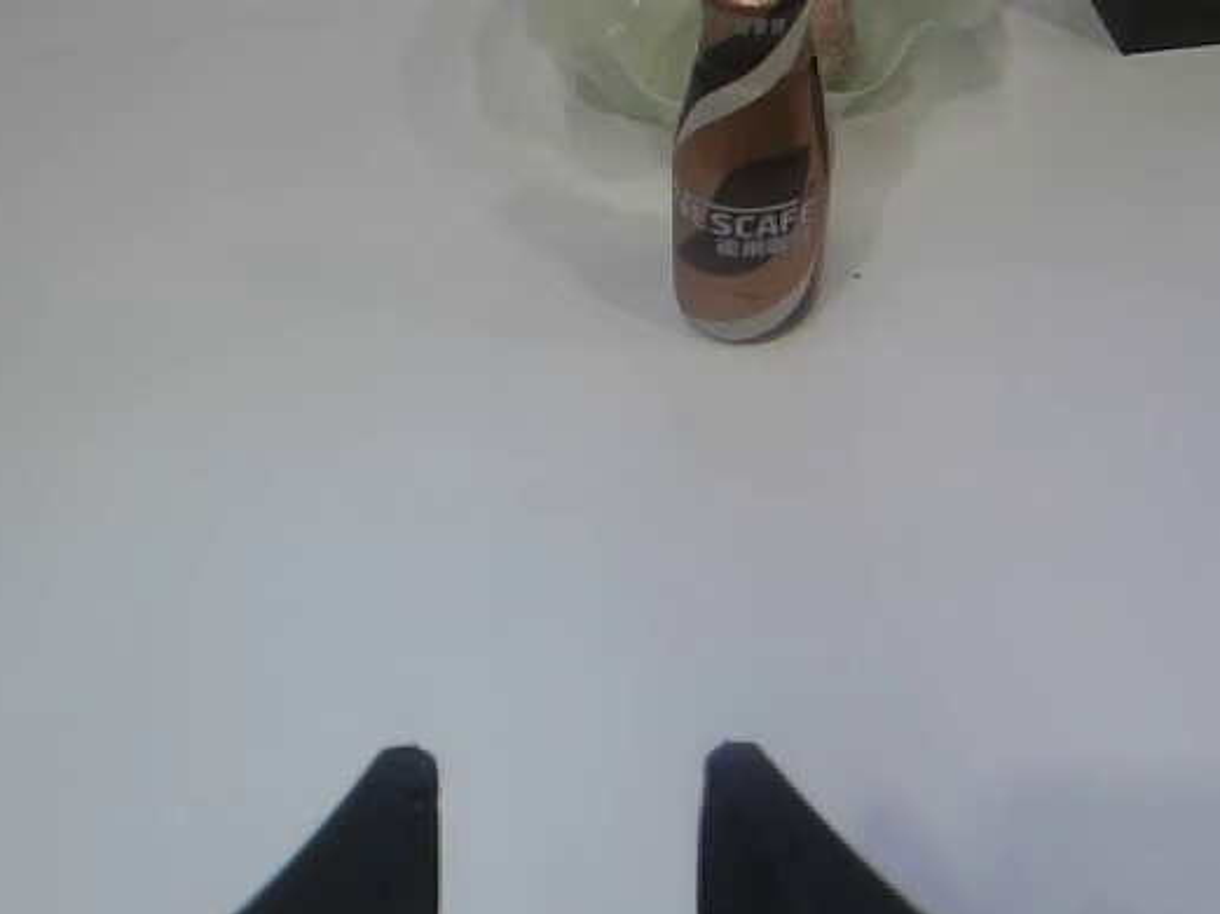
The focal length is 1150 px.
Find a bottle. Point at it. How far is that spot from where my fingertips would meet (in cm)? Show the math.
Where the fingertips would meet: pixel (567, 828), depth ≈ 12.0 cm
Bottle: pixel (750, 165), depth ≈ 38.9 cm
Forward = object depth − fingertip depth = 38.9 − 12.0 = 26.9 cm
Right of the fingertips ≈ 6.7 cm
Down from the fingertips ≈ -15.3 cm
Straight-line distance = √(forward² + right² + down²) = √(26.9² + 6.7² + (-15.3)²) = 31.7 cm
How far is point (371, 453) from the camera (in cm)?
44.2
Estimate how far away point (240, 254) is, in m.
0.522
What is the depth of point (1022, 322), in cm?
44.7
